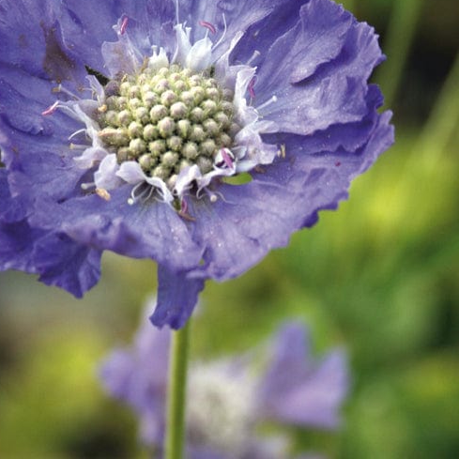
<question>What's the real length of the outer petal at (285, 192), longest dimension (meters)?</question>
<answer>0.04 meters</answer>
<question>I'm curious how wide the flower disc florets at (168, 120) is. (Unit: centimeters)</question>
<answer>2 centimeters</answer>
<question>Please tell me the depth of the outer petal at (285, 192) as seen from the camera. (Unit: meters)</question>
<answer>0.21 meters</answer>
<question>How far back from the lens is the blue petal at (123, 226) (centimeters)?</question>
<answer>19 centimeters</answer>
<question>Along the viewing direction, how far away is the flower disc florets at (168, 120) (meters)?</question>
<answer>0.22 meters</answer>
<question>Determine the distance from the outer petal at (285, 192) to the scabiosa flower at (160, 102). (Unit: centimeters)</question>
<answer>3 centimeters</answer>
